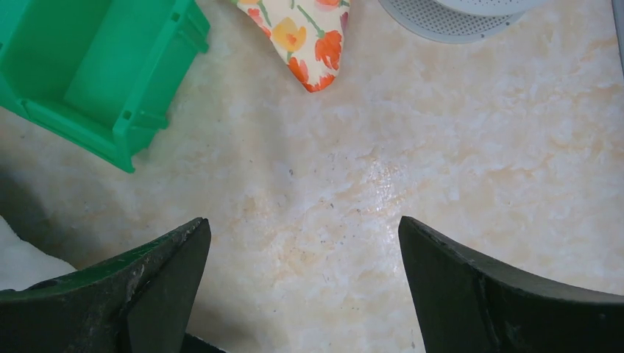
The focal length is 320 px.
(1) Is the left half of the image free of the pale perforated spool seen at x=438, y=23?
Solution: yes
(2) I want a half-size crop that excludes the green tray seen at x=98, y=54. Which half do I discard, left or right?
Solution: left
(3) For the pale perforated spool to be deleted by the crop, which half of the frame should be trimmed off, right or left?
Solution: right
